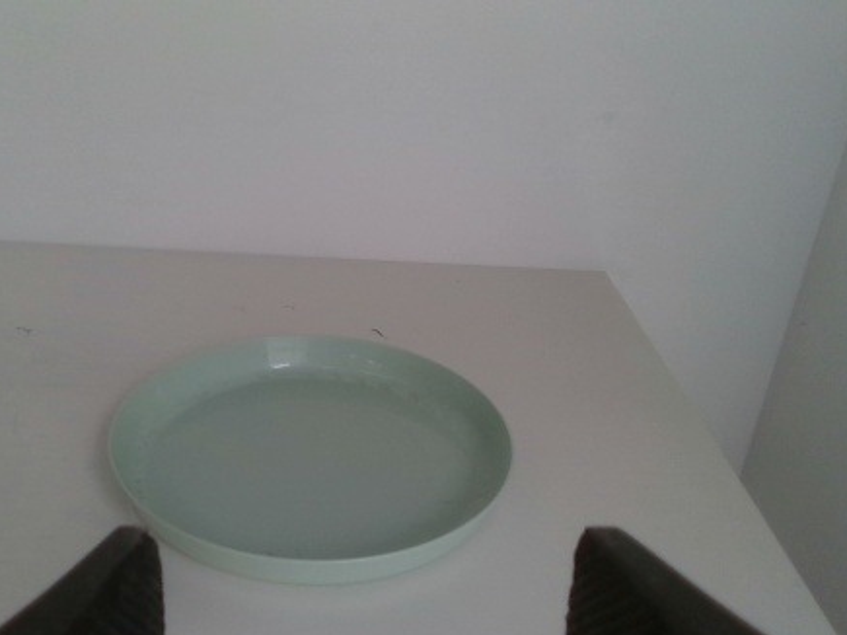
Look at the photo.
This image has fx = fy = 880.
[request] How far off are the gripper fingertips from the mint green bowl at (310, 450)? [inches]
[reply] 12.2
